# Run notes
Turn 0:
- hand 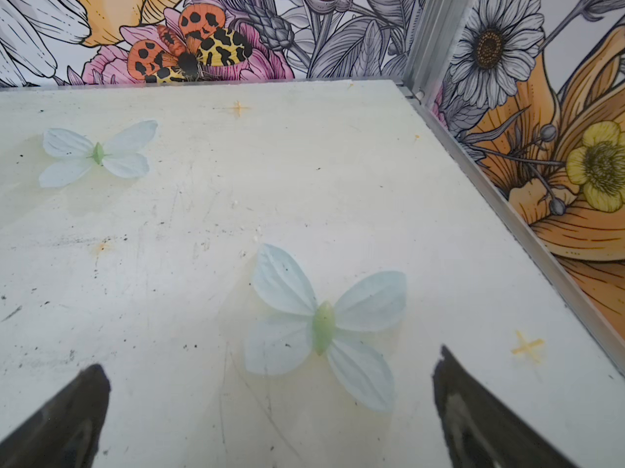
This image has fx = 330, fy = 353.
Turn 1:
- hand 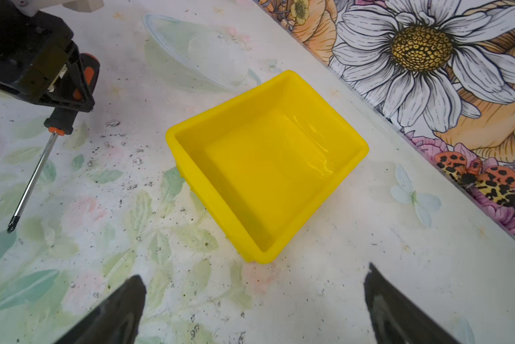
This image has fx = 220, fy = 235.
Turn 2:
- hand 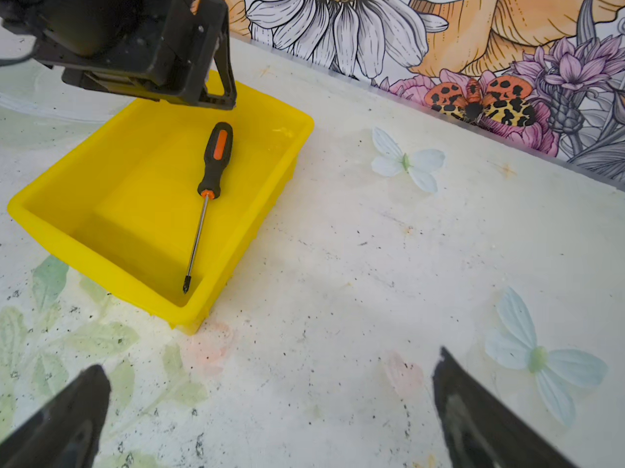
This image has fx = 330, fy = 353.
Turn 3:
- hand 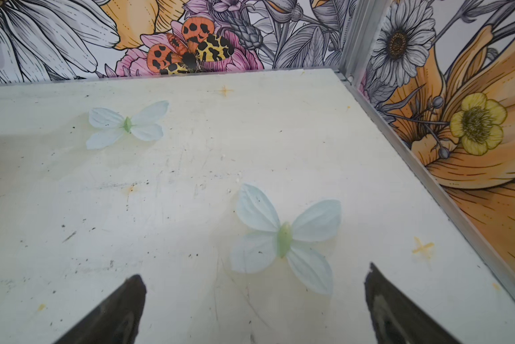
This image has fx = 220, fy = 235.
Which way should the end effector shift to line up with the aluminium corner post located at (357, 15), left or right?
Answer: Right.
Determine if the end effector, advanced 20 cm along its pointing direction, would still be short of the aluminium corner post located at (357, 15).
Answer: Yes.
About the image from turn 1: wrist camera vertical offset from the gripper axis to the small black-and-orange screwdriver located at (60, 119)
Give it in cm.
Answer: 1.1 cm up.
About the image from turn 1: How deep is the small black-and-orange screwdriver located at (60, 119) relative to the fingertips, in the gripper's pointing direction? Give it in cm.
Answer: 17.9 cm.
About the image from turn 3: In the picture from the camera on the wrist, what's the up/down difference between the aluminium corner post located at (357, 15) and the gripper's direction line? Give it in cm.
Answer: 11.7 cm up.
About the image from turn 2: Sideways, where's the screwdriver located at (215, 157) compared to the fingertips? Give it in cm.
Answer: 6.1 cm left.
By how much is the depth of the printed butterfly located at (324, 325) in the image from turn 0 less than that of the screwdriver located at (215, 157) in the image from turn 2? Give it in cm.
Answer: 17.3 cm.
